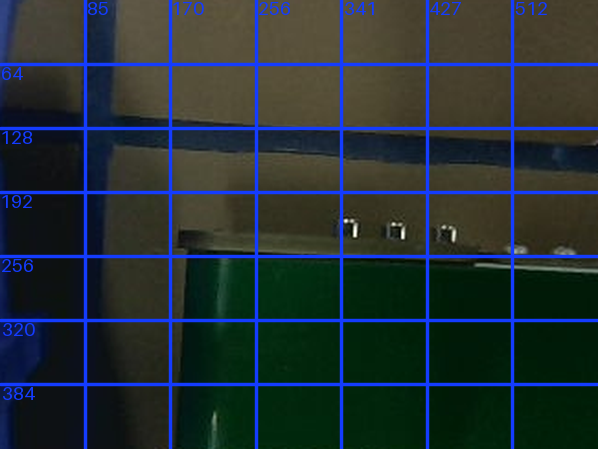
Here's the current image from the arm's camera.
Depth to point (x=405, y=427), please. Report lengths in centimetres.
23.6
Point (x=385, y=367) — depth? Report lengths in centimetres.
23.5
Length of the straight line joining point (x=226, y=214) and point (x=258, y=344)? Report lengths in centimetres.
7.7
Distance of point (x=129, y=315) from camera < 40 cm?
Yes
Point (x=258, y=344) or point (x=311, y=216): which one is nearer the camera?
point (x=258, y=344)
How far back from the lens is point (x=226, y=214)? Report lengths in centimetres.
29.6
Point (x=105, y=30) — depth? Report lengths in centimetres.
29.0
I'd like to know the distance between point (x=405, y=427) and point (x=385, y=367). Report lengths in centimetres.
1.8
